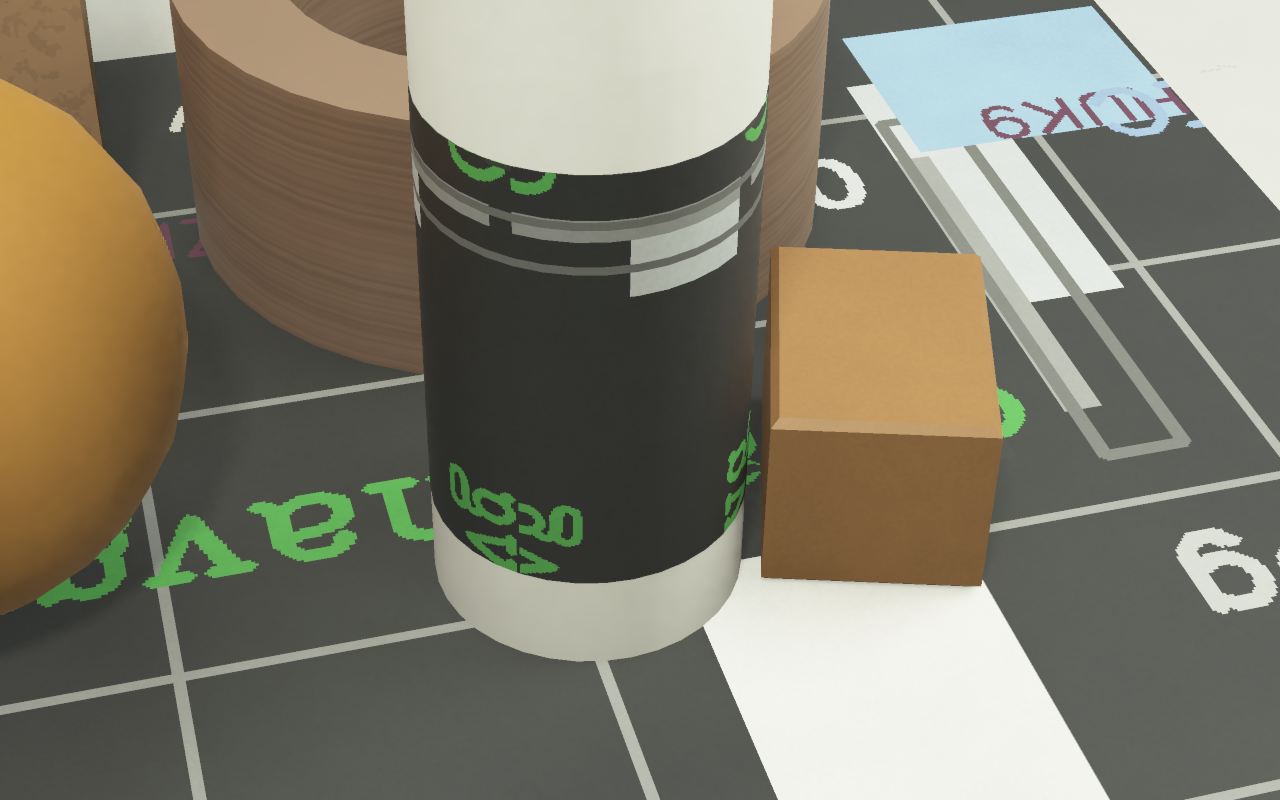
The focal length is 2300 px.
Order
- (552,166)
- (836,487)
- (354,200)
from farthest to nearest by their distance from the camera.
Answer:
(354,200) > (836,487) > (552,166)

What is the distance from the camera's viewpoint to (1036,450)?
0.360m

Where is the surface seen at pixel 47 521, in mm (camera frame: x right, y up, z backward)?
(-76, -16, -294)

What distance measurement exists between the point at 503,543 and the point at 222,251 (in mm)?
101

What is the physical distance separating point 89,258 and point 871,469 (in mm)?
109

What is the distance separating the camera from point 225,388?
369 millimetres

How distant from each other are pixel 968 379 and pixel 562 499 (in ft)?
0.204

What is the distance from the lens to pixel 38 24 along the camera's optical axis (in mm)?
371

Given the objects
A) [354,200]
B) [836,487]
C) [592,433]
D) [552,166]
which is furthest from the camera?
[354,200]

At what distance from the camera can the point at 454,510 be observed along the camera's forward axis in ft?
1.038

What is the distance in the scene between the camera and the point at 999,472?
35.5 cm

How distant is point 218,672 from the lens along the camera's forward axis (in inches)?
12.57

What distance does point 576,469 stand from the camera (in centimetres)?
30.0

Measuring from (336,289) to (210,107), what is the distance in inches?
1.38

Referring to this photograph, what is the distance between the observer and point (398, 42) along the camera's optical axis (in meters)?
0.431

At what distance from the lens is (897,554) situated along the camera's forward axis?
0.330m

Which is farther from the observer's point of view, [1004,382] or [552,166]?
[1004,382]

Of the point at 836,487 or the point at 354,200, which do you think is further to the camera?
the point at 354,200

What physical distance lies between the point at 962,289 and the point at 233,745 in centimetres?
12.4

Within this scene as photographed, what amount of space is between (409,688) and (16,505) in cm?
6.0

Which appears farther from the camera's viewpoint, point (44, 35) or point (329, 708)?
point (44, 35)

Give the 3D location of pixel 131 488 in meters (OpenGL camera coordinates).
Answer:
(-0.068, -0.012, -0.309)

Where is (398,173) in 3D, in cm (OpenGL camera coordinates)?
(-3.7, 3.4, -34.9)
